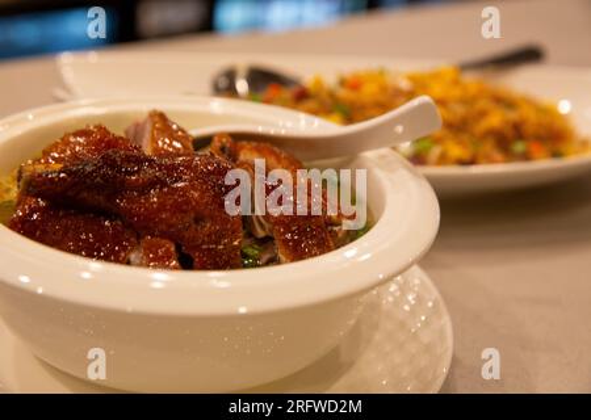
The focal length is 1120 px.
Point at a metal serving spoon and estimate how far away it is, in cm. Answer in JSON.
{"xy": [268, 76], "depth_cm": 67.2}
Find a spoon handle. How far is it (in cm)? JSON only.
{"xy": [507, 58], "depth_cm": 71.0}
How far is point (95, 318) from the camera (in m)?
0.343
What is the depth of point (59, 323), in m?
0.353
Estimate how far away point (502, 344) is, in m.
0.444
